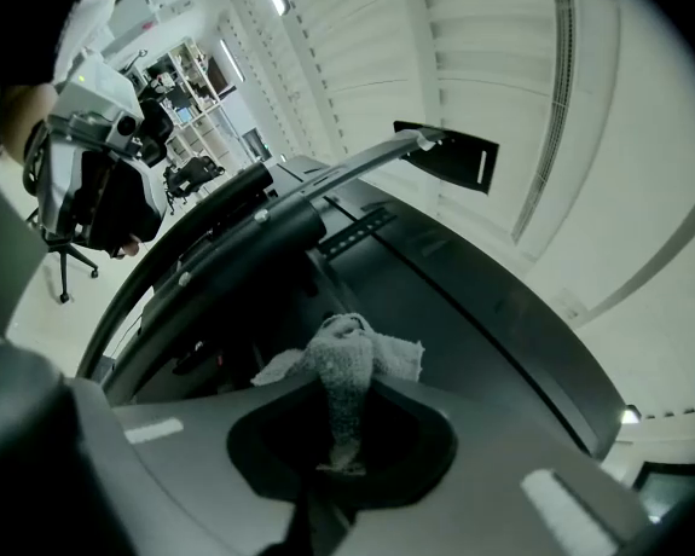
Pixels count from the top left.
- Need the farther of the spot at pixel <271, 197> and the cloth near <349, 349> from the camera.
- That would be the spot at pixel <271, 197>.
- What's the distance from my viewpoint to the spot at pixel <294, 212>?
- Close to 14.6 centimeters.
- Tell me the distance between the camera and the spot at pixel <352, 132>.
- Depth: 212.4 centimeters.
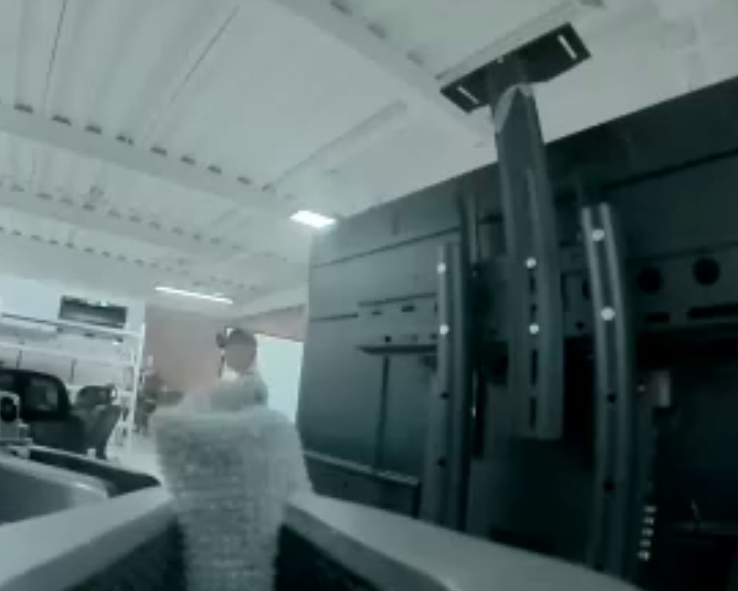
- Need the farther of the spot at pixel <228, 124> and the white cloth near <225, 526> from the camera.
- That would be the spot at pixel <228, 124>.
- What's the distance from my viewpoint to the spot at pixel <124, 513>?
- Close to 7.2 centimeters.
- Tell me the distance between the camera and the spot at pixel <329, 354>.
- Depth: 97.0 centimeters.
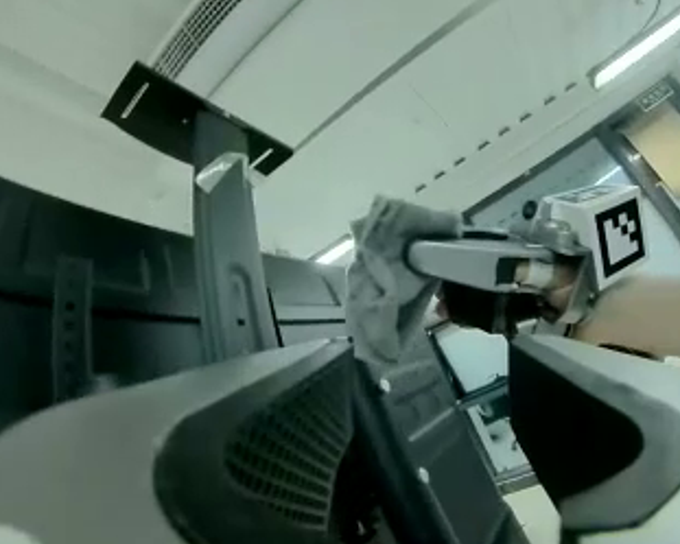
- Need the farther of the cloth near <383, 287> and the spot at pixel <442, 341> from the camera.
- That would be the spot at pixel <442, 341>.
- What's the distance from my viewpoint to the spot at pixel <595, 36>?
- Close to 155.1 centimeters.
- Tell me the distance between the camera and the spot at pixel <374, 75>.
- Depth: 129.6 centimeters.
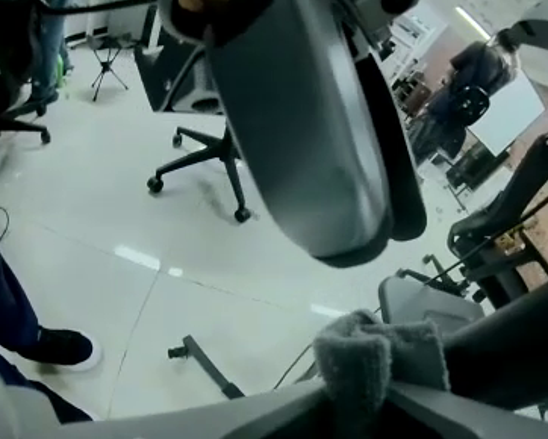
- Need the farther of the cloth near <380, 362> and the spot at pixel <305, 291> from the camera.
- That would be the spot at pixel <305, 291>.
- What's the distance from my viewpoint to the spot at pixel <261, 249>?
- Close to 100.4 centimeters.
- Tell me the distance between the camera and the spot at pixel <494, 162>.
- Depth: 235.7 centimeters.
